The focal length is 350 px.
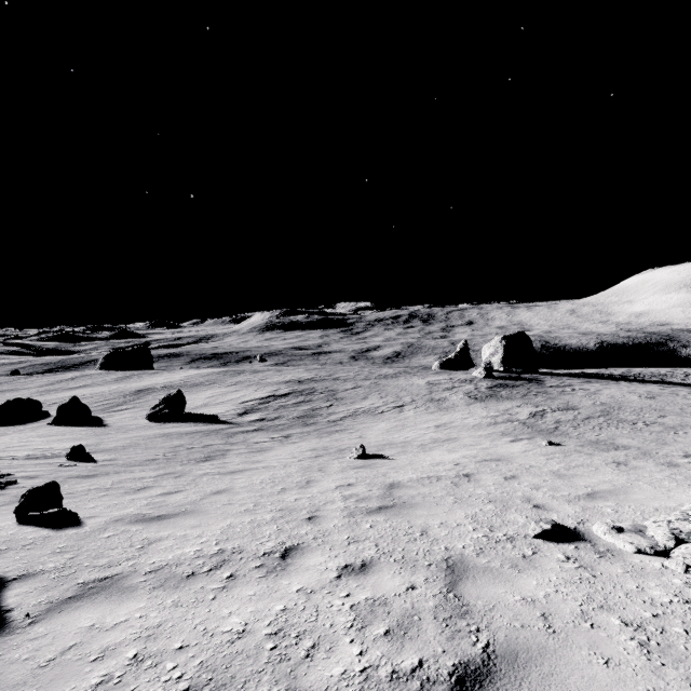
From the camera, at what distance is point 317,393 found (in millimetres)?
33844

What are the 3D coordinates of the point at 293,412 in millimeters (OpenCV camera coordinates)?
(-3929, 5063, 25922)

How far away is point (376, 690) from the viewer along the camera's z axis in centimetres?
237

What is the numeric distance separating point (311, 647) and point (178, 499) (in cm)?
590

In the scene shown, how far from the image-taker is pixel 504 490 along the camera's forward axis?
753cm

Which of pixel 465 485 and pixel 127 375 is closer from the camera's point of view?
pixel 465 485

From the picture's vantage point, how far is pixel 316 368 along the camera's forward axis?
5997 centimetres

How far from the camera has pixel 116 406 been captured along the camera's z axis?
35.9m

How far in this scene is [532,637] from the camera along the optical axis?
2.85 meters

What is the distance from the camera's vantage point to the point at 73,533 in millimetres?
5449

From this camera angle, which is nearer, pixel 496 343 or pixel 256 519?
pixel 256 519

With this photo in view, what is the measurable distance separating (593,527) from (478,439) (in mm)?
10150

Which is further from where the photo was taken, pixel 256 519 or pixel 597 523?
pixel 256 519

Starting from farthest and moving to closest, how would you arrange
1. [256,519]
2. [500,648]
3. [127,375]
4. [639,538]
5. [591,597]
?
[127,375]
[256,519]
[639,538]
[591,597]
[500,648]

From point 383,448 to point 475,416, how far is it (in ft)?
29.7

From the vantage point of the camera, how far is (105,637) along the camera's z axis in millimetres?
3037

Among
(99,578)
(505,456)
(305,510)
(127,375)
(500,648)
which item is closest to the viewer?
(500,648)

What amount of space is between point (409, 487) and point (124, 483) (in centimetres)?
755

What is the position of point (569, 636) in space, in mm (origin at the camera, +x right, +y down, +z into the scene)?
(1849, 2402, 2852)

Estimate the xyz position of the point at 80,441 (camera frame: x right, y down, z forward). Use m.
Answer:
(-13.82, 4.98, 18.02)

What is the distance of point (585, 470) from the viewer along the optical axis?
8.79 m

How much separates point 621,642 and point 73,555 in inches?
246

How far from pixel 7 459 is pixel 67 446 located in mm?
3349
